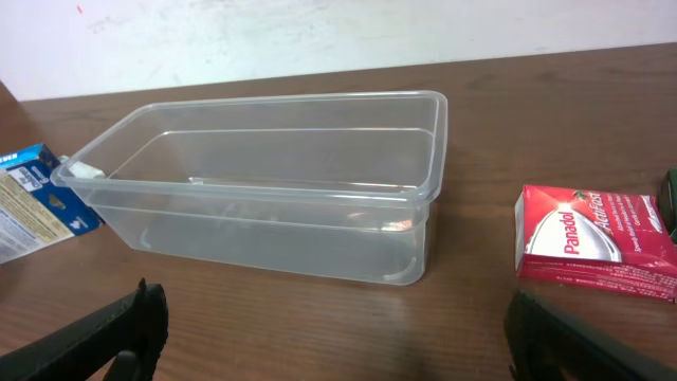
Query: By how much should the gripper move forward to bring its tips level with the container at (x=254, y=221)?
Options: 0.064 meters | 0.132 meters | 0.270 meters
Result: 0.132 meters
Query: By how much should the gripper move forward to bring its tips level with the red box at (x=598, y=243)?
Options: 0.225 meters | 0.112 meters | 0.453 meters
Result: 0.112 meters
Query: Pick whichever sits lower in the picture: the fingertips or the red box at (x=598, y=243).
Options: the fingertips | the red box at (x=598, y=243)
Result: the fingertips
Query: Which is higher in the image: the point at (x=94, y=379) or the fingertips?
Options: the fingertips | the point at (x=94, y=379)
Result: the fingertips
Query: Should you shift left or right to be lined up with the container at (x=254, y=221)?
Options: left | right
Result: left
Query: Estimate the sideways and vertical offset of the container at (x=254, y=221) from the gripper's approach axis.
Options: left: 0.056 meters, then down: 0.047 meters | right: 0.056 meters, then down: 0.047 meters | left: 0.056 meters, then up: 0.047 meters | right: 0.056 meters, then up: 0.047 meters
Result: left: 0.056 meters, then down: 0.047 meters
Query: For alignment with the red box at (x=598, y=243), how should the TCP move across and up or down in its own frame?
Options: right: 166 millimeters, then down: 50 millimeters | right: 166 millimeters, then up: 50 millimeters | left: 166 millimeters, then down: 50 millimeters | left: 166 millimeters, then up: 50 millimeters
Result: right: 166 millimeters, then down: 50 millimeters
